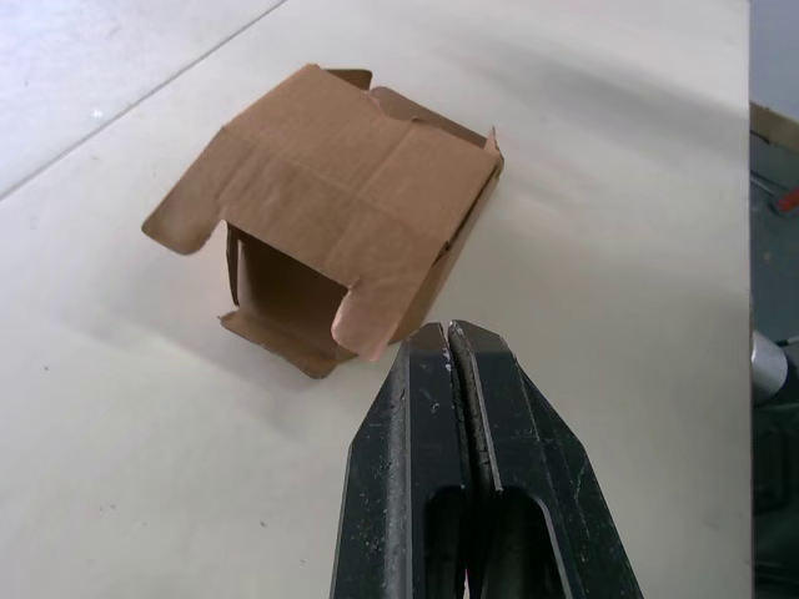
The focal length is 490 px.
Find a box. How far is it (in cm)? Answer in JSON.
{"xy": [347, 192], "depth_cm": 18.4}
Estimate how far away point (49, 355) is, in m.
0.175
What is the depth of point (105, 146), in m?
0.239
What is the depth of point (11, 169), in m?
0.218
